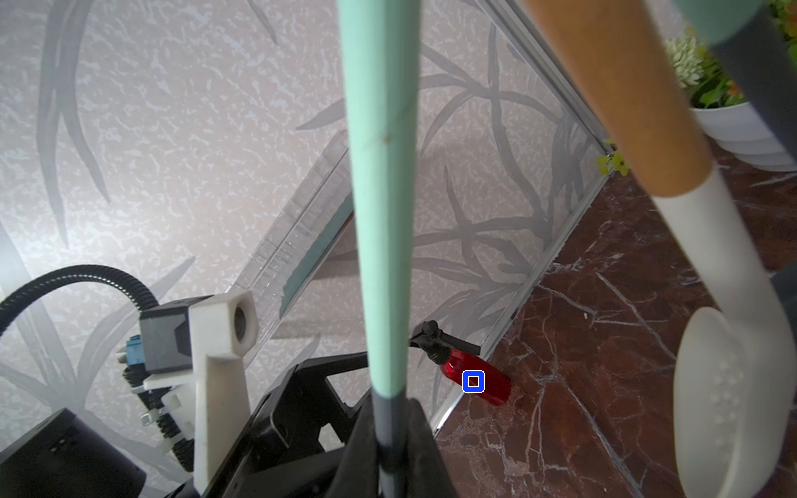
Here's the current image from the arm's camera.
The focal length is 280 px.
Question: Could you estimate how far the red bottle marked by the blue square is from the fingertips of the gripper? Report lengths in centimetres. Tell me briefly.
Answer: It's 34.3 cm.

